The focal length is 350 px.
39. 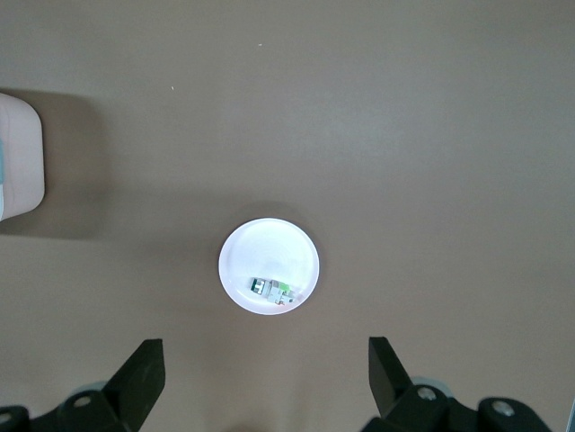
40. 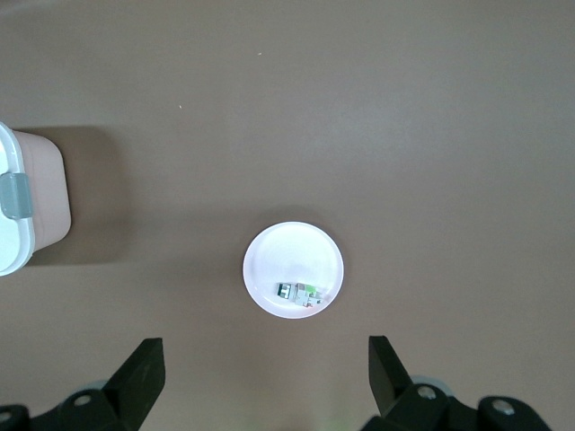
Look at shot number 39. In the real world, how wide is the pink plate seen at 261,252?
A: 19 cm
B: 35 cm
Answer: A: 19 cm
